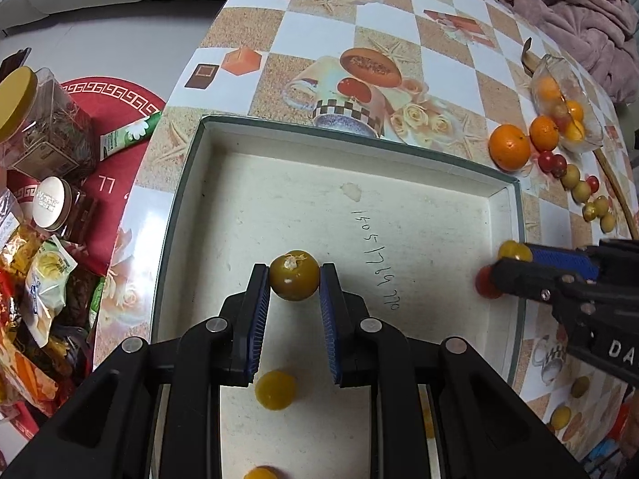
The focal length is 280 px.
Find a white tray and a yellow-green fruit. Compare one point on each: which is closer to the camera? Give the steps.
White tray: pixel (405, 163), depth ~ 15.7 cm
Yellow-green fruit: pixel (294, 276), depth ~ 11.5 cm
Depths: 11.5 < 15.7
Closer: yellow-green fruit
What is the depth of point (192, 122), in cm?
17.7
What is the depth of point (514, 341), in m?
0.12
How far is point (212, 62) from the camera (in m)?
0.19
